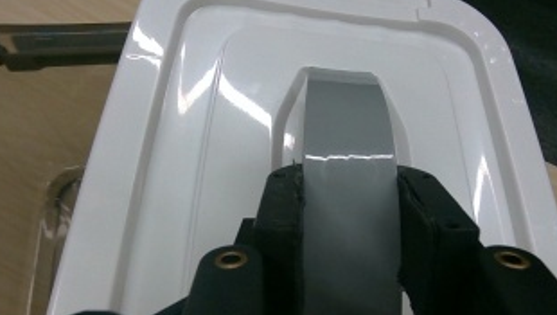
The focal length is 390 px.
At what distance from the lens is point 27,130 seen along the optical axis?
0.301 meters

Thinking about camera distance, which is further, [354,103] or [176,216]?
[176,216]

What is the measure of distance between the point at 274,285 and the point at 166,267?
10.0cm

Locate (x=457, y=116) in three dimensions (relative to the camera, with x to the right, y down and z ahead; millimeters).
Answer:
(99, -23, 210)

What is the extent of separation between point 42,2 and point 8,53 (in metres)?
0.232

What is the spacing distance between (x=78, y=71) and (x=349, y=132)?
22.4 centimetres

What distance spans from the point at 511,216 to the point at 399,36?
0.120 metres

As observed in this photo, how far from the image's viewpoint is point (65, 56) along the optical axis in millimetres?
259

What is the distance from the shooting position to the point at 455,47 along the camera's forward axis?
231 millimetres

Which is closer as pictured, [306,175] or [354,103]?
[306,175]

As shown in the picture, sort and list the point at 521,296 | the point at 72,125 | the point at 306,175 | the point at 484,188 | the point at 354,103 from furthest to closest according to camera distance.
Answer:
the point at 72,125
the point at 484,188
the point at 354,103
the point at 306,175
the point at 521,296

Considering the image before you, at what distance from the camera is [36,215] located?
1.030ft

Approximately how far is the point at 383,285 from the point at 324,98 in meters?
0.066

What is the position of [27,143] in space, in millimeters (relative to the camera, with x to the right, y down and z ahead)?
(-187, -10, 311)

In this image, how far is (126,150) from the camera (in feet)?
0.564

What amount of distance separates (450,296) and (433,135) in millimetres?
143

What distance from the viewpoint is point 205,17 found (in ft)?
0.726

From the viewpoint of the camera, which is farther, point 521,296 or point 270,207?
point 270,207

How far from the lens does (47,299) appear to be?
0.928 feet

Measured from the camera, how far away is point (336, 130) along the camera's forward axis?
114 millimetres

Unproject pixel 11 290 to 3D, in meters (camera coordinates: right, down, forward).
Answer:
(-0.185, 0.093, 0.285)

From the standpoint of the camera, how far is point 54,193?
323 mm

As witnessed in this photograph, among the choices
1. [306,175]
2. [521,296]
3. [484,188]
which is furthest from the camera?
[484,188]
